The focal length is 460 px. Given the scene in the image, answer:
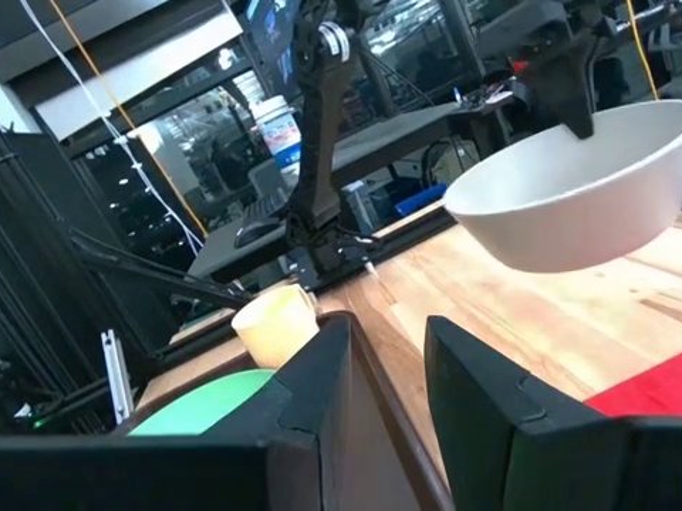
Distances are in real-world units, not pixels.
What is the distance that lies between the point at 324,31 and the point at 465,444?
1.782ft

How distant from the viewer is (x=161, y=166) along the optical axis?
350.2 cm

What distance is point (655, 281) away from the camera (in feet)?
1.343

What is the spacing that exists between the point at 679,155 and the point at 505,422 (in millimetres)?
274

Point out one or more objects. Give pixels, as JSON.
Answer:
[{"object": "bowl", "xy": [581, 186]}]

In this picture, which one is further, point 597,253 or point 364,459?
point 364,459

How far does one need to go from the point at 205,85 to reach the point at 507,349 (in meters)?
3.540

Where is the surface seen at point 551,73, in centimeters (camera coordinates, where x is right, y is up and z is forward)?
(16.9, 14.6, 36.5)

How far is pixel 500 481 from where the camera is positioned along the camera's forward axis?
2.50 inches

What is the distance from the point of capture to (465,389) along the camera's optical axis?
7.5 centimetres

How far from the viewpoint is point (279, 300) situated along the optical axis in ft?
1.856

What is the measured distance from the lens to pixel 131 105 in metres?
3.445

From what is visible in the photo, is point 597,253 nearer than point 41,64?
Yes

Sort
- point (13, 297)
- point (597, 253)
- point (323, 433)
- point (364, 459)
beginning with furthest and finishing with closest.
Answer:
point (13, 297) → point (364, 459) → point (597, 253) → point (323, 433)

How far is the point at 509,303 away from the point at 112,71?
12.227ft

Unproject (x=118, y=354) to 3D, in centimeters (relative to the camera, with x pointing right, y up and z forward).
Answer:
(-36.4, -16.2, 75.0)

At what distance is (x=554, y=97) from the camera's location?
37.4cm

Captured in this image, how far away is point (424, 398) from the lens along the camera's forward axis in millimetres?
411
